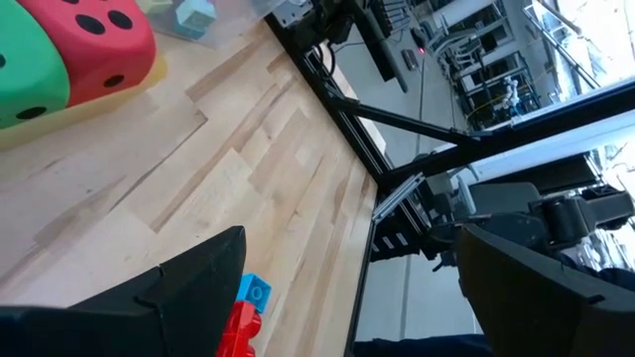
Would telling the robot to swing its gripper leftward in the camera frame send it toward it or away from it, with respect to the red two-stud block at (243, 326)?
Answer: Toward it
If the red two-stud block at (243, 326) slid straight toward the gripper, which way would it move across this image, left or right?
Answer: Right
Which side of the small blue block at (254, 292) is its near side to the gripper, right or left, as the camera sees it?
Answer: Right
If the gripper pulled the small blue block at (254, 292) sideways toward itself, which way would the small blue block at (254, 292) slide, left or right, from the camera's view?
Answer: Right
